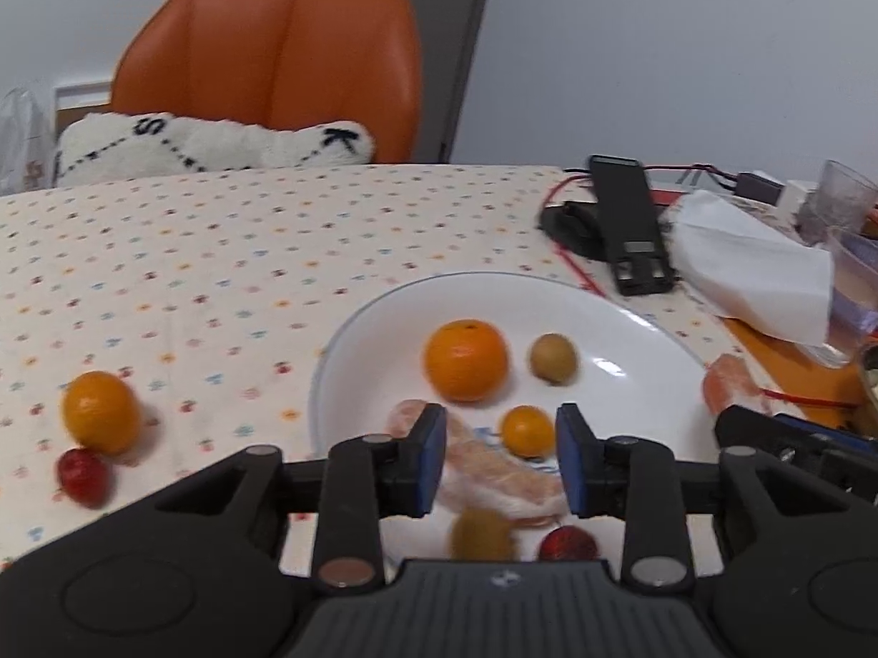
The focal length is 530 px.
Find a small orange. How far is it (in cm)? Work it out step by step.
Pixel: (467, 353)
Edges: (423, 361), (508, 361)
Size in pixels = 508 - 423 = 85 px
Physical size ~ 4.1 cm
Depth = focal length * physical size / size in pixels = 530 * 4.1 / 85 = 25.6 cm
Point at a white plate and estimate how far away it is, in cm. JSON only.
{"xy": [638, 381], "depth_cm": 28.6}
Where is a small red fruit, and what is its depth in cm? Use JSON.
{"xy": [81, 475], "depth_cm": 15.4}
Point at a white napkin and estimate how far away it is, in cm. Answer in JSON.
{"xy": [753, 275], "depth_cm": 38.0}
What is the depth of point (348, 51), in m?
0.65
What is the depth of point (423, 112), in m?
1.75
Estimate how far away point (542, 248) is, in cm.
42.4
